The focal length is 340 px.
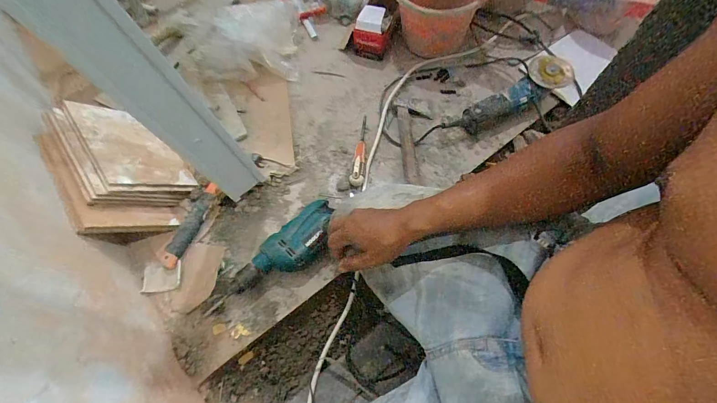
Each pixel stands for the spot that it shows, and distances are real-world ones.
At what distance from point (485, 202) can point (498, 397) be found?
0.698ft

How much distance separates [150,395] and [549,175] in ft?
1.95

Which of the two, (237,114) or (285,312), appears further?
(237,114)

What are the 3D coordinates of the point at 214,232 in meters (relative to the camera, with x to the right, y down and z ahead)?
(-0.299, 0.065, 0.712)

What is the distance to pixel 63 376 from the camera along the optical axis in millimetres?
367

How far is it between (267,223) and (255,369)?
0.28m

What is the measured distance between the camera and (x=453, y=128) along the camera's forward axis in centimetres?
78.7

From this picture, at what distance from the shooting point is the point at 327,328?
2.254 ft

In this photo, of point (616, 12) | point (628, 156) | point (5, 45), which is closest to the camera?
point (628, 156)

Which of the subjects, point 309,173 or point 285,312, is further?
point 309,173

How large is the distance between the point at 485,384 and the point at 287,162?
1.913 feet

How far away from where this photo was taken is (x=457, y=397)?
14.06 inches

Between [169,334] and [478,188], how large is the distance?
1.977ft

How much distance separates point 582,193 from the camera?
392 millimetres

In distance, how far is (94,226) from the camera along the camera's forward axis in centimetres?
59.9

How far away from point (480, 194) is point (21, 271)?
1.834 ft

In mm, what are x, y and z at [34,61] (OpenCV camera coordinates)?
(-732, -316, 778)

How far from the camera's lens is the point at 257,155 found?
0.77 m

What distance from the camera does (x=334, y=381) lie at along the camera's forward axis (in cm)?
62.4

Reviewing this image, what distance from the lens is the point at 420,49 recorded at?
0.89m

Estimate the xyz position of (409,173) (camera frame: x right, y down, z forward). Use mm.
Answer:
(112, -61, 759)

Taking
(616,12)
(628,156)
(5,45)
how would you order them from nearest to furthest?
(628,156)
(5,45)
(616,12)

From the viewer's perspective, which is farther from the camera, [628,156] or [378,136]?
[378,136]
